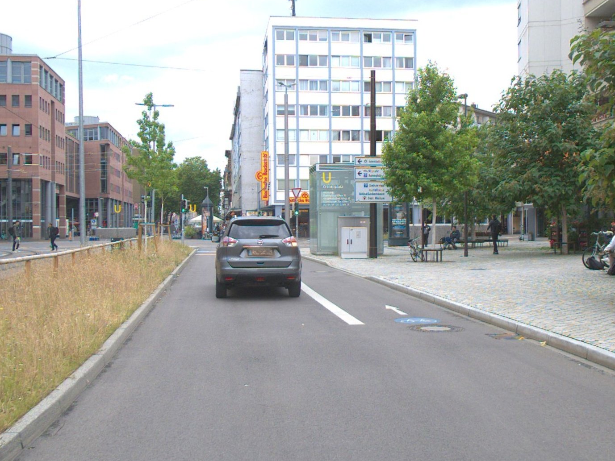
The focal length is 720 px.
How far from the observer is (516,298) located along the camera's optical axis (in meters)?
14.1

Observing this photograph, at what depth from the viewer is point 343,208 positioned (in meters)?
36.1

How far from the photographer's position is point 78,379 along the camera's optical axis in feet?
22.2

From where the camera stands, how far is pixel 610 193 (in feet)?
45.6

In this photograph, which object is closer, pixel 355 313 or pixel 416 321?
pixel 416 321

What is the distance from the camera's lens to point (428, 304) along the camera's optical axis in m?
14.3

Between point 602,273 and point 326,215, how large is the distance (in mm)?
17507

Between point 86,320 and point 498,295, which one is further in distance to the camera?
point 498,295

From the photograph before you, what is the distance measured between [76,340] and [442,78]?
23459mm

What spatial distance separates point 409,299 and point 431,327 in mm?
4217

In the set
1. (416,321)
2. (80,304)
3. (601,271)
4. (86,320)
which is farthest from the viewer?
(601,271)

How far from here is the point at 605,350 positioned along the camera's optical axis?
826 centimetres

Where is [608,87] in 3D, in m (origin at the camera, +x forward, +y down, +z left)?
(13.07, -2.49, -5.49)

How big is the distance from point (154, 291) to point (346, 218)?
20.2 meters

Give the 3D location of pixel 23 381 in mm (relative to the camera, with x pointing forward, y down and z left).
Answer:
(6058, 1203, 2369)

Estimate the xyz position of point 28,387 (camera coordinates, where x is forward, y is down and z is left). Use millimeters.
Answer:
(6137, 1265, 2350)

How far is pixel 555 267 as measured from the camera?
2353 centimetres

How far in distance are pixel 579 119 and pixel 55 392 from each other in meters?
28.7

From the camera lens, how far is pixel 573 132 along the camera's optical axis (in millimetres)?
30316

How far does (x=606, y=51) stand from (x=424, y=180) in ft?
48.4

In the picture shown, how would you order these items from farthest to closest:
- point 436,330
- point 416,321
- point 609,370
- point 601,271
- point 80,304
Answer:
point 601,271 → point 416,321 → point 436,330 → point 80,304 → point 609,370

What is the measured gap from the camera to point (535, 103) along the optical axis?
1203 inches
